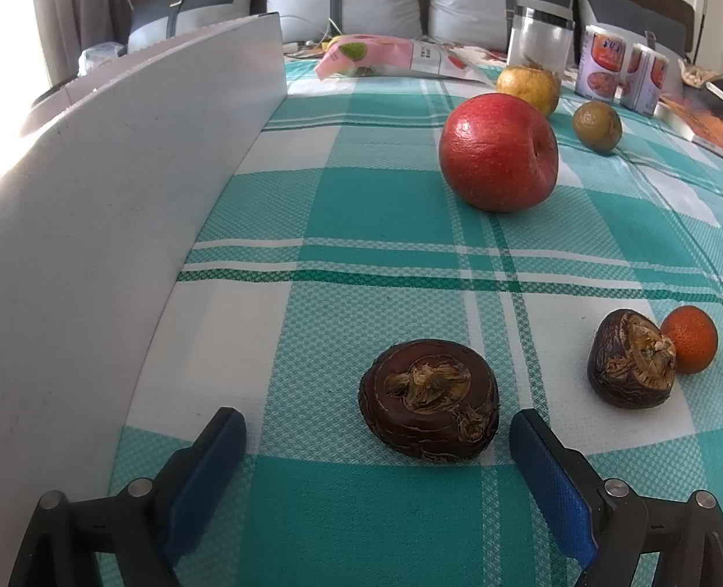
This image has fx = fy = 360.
Between the pink packet at column 379, row 55 and the red apple at column 498, row 153, which is nearer the lens?
red apple

Looking at this photo, is the brownish-green fruit at column 596, row 126 farther from the camera than the white board at column 107, row 234? (yes/no)
yes

What's the depth to the yellow apple at column 527, row 88 (cm)?
27.0

pixel column 479, row 66 vs pixel column 565, row 108, which is further away
pixel column 479, row 66

Let me know whether pixel column 150, row 313 is farther from the camera than 9.2 centimetres. (yes/no)
yes

Calculate the distance from the pink packet at column 379, row 55 to the white board at column 107, row 234. Use cm.
37.8

quick q: pixel column 205, row 139 under 8 centimetres from the cam? (yes/no)
no

How far is the brownish-green fruit at column 596, row 126 to the red apple at column 498, row 153 (cm)?
18.2

